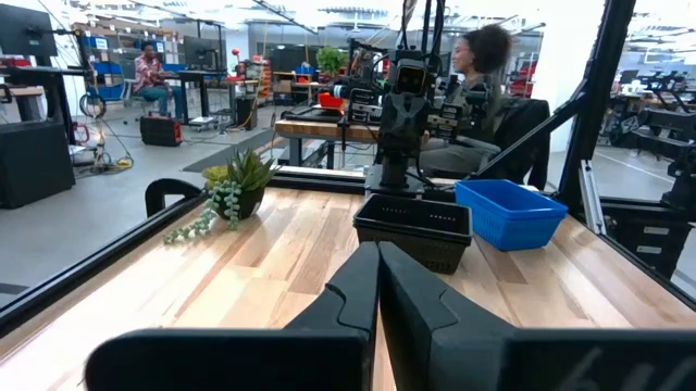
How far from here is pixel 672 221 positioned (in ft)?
2.31

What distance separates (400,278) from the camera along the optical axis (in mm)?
79

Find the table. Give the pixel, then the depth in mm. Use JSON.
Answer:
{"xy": [479, 291], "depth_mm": 434}

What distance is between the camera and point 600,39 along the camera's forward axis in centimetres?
63.1

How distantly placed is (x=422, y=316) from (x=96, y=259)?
1.576 ft

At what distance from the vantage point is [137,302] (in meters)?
0.36

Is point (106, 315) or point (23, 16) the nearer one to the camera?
point (106, 315)

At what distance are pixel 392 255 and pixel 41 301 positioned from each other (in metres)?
0.42

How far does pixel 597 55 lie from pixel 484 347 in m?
0.79

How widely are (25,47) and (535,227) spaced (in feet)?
14.45

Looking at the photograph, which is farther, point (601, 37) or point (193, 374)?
point (601, 37)

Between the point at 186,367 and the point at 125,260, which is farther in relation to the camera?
the point at 125,260

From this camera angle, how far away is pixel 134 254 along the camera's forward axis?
0.46 meters

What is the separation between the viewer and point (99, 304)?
14.03 inches

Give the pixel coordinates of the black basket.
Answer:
(415,226)

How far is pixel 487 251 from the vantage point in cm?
54.0

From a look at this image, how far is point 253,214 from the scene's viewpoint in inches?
24.45

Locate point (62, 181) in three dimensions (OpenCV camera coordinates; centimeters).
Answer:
(-237.8, -13.7, 287.7)

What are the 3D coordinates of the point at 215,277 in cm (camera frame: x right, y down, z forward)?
(-16.3, 9.6, 42.5)
